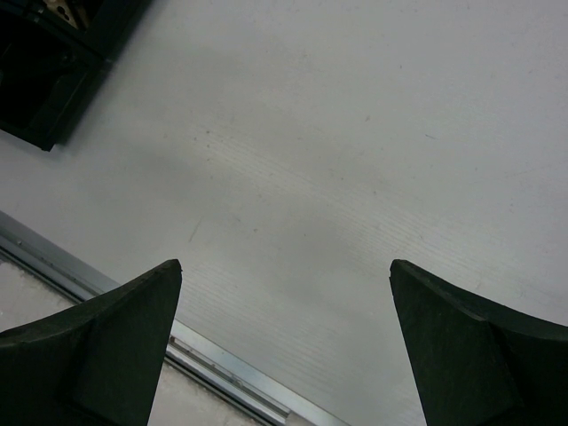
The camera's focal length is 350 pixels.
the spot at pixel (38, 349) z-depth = 6.5 centimetres
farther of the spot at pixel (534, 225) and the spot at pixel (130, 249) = The spot at pixel (130, 249)
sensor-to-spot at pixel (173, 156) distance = 37.7 centimetres
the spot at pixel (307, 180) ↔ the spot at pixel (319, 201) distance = 2.4 centimetres
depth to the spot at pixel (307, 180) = 34.6 centimetres
